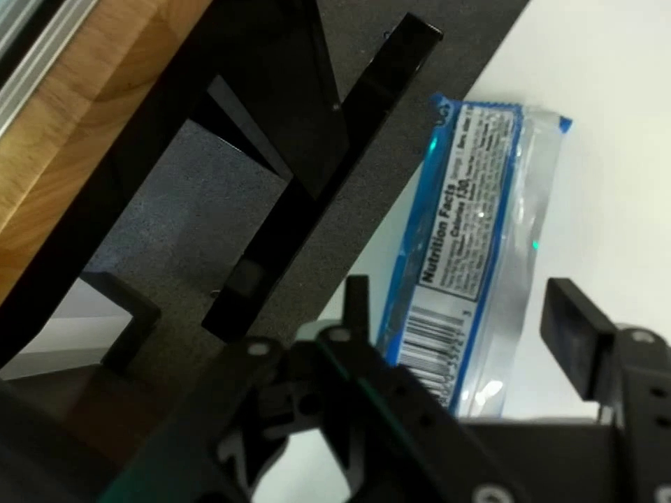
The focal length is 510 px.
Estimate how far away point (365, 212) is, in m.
0.920
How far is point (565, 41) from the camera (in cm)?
19.3
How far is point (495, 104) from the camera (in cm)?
18.3
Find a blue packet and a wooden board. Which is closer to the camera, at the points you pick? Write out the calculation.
Blue packet: pixel (461, 274), depth: about 15.6 cm
Wooden board: pixel (58, 138), depth: about 22.1 cm
Comparison: 15.6 < 22.1
Closer to the camera: blue packet
